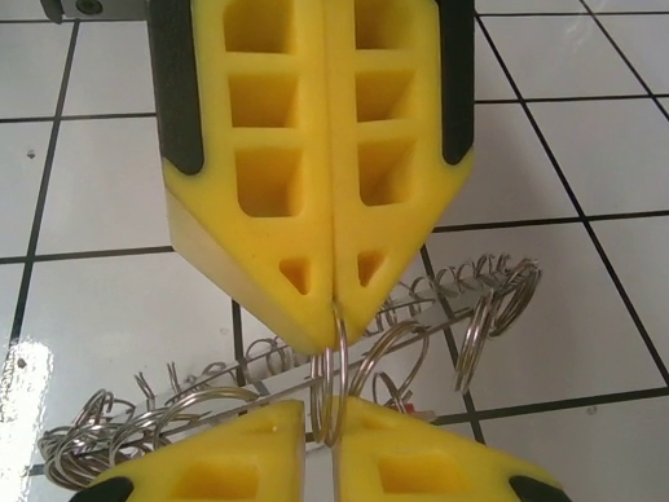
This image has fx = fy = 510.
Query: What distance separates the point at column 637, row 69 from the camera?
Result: About 386 mm
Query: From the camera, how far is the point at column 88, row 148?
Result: About 287 mm
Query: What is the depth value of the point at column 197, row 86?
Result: About 72 mm
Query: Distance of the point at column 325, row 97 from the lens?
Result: About 77 mm
